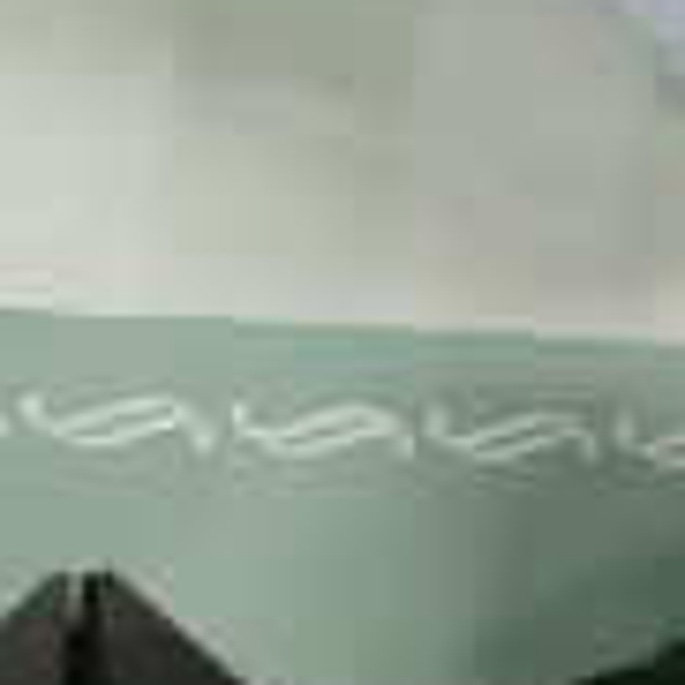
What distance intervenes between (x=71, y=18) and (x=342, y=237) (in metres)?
0.064

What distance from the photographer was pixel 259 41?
0.961 ft

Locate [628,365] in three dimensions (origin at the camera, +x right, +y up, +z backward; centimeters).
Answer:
(5.2, -0.4, -33.5)

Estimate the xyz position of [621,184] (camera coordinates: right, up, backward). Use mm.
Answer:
(49, 29, -321)

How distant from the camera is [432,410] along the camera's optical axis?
1.062 ft

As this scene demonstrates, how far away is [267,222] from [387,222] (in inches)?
0.87

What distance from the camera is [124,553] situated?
315 mm

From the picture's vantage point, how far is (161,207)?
0.972ft

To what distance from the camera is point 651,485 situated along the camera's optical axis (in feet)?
1.132

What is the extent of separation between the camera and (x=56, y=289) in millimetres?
294

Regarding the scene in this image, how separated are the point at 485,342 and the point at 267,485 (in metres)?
0.047

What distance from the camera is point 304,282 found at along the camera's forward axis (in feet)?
1.016

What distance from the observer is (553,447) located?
33.5cm

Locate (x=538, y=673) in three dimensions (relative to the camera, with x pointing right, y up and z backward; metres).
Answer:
(0.037, -0.065, -0.350)

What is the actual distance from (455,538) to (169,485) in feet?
0.188

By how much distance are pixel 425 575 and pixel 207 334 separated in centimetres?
6.7

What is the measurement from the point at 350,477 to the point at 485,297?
0.041 meters

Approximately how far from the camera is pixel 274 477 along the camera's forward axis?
31.8 cm
